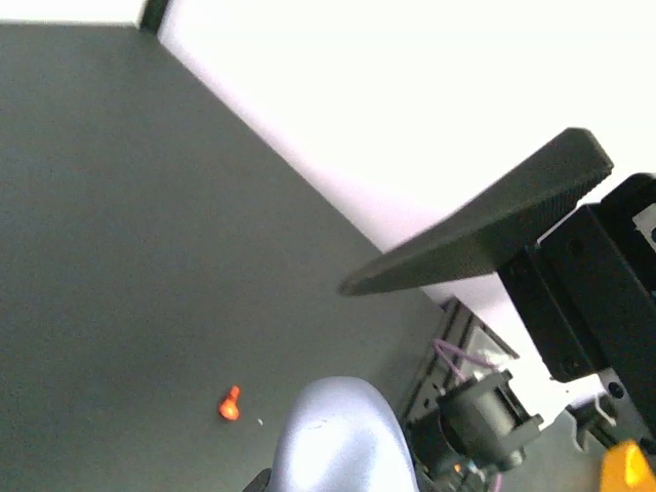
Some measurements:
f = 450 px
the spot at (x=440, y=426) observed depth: 18 inches
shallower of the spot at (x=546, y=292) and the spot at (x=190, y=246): the spot at (x=546, y=292)
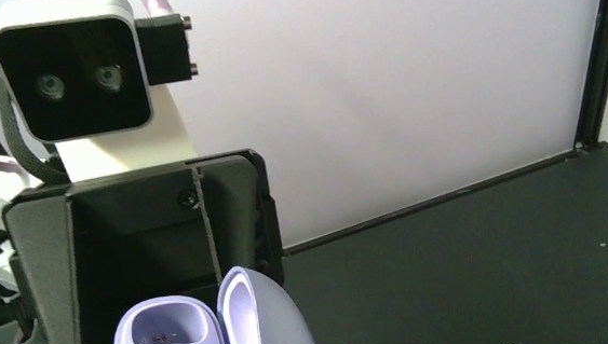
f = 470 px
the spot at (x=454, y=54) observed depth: 29 inches
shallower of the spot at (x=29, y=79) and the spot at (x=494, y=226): the spot at (x=29, y=79)
